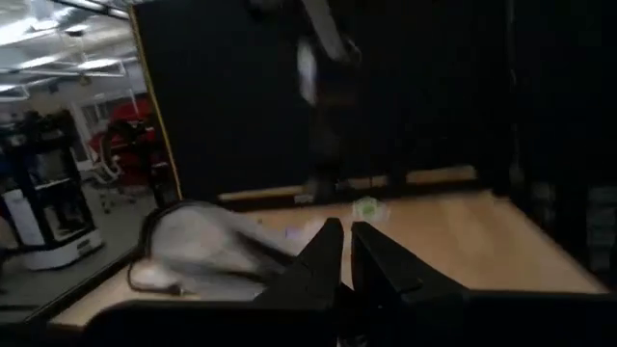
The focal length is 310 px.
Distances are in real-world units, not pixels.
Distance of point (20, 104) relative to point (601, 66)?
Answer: 18.3 ft
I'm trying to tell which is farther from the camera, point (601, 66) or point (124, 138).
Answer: I think point (124, 138).
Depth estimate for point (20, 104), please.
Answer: 13.2 ft, roughly.
